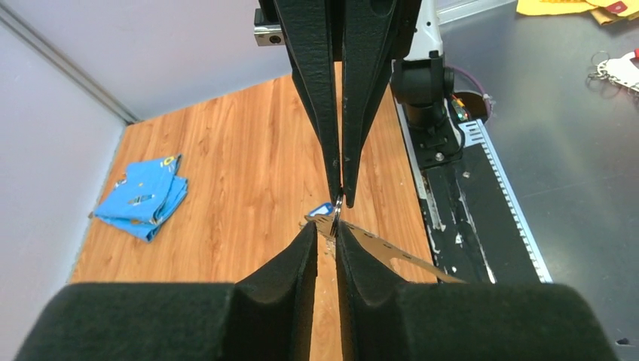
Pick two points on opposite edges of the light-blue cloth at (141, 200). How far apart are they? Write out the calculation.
Real size: about 19.0 cm
Endpoints: (121, 229), (175, 155)
Apparent size = sqrt((175 - 121)^2 + (229 - 155)^2) = 92 px
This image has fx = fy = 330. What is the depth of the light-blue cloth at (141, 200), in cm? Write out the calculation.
Depth = focal length * real size / apparent size = 330 * 19.0 / 92 = 68.2 cm
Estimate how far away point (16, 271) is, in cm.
59.8
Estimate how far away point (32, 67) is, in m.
0.707
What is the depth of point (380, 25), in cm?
10.9
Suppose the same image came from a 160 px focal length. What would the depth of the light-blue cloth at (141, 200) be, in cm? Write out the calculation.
Depth = focal length * real size / apparent size = 160 * 19.0 / 92 = 33.0 cm
